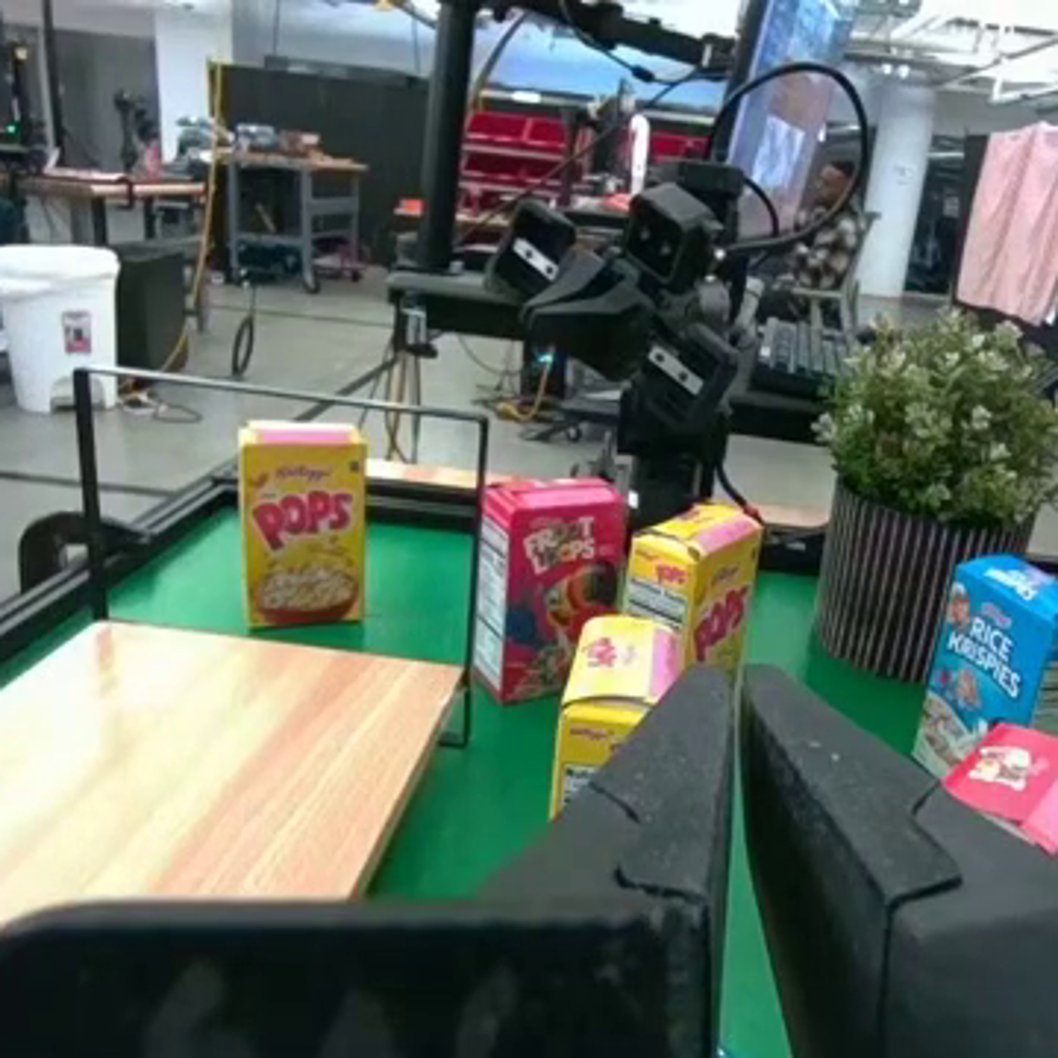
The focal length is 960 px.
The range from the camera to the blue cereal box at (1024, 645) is 0.460 metres.
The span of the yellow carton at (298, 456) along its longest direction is 0.127 metres.
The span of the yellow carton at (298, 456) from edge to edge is 0.071 metres.
